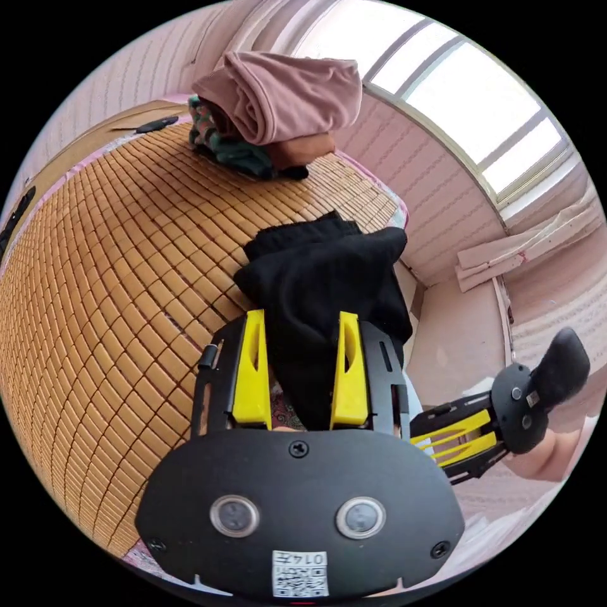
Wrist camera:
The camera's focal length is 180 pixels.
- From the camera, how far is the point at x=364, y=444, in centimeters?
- Estimated at 4.7 centimeters.
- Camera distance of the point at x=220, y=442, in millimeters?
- It's 45 millimeters away.
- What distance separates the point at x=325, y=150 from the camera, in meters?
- 0.297 meters, roughly.
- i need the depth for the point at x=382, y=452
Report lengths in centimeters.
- Depth: 4.4 centimeters.
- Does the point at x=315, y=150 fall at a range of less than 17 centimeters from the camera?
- No
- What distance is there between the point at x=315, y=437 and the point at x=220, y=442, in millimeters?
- Roughly 32 millimeters in a straight line.
